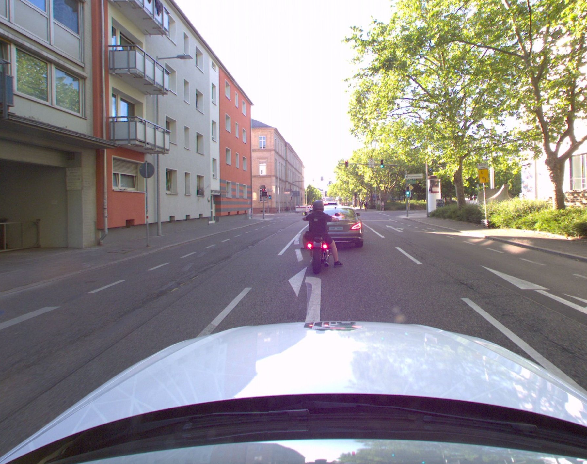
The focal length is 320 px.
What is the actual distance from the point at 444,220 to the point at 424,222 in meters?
1.41

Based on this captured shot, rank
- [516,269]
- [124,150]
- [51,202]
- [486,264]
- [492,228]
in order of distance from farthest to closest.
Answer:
1. [492,228]
2. [124,150]
3. [51,202]
4. [486,264]
5. [516,269]

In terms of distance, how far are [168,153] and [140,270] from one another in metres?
8.14

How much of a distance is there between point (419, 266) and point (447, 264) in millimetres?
775

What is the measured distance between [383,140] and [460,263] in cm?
1944

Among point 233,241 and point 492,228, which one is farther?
point 492,228

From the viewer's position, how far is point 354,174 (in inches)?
2791

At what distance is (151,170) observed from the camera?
1241 cm

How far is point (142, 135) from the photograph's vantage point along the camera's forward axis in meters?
13.0

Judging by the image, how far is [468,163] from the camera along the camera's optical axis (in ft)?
73.6

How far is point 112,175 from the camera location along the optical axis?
1304cm

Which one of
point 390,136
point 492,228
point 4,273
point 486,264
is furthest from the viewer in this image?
point 390,136

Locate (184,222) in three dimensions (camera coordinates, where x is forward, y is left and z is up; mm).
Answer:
(19615, 6313, 647)

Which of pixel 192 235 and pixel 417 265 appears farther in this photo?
pixel 192 235

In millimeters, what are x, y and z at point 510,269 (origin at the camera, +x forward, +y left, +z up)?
(6840, -4960, -843)

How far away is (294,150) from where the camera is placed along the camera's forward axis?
70.6m

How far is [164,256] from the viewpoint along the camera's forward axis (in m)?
10.9

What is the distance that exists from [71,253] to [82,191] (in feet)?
6.96

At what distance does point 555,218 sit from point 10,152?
18.7m

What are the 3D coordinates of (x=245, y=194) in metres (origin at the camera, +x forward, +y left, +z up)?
(32.59, 4.75, 3.90)

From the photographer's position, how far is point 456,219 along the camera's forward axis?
69.5ft

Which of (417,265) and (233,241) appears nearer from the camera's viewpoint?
(417,265)

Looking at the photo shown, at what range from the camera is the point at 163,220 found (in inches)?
664
